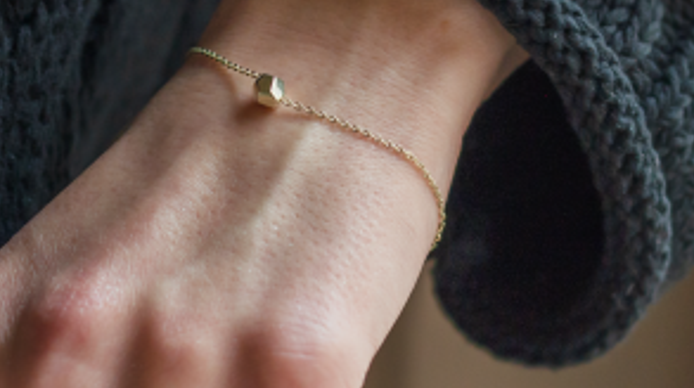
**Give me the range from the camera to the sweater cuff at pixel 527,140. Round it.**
37 centimetres

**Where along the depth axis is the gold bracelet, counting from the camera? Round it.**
34 centimetres

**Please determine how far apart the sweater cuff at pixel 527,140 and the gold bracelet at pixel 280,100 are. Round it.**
6 centimetres

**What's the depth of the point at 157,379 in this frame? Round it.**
30 centimetres

